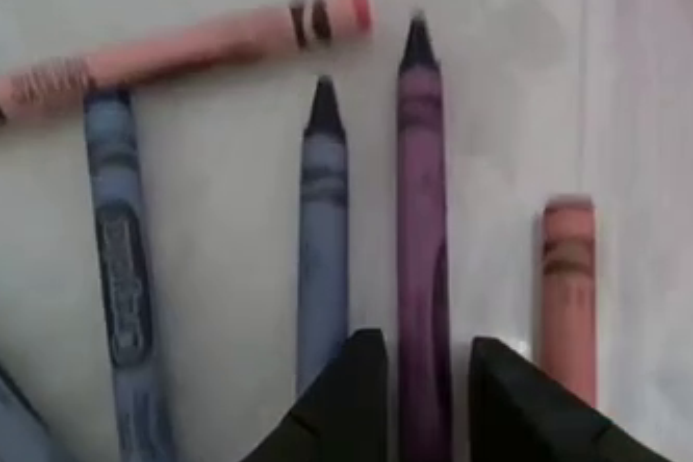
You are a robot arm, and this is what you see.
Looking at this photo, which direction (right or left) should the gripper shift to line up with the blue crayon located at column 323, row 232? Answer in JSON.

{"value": "left"}

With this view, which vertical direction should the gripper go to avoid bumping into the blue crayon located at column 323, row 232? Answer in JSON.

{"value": "down"}

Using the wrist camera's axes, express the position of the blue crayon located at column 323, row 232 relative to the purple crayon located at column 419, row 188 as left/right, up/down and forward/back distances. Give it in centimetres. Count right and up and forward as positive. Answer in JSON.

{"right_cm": -1.6, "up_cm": -0.7, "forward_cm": 0.0}

